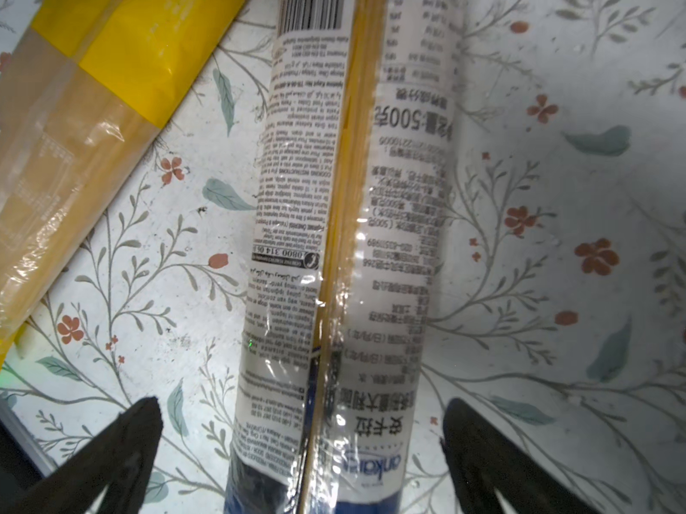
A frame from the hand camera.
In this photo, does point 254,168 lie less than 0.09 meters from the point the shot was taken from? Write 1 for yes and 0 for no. 0
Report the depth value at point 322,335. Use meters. 0.117 meters
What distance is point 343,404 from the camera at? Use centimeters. 11.4 centimeters
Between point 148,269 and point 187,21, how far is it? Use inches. 4.6 inches
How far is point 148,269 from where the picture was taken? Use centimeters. 14.6 centimeters
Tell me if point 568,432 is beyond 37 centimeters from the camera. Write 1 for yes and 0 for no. 0
